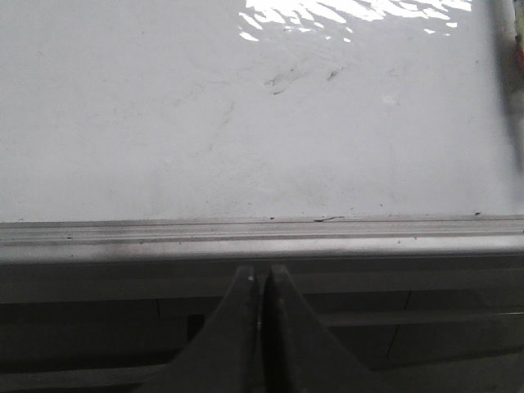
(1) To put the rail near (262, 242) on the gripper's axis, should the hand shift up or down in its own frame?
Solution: Down.
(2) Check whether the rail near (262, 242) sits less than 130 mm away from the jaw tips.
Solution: Yes.
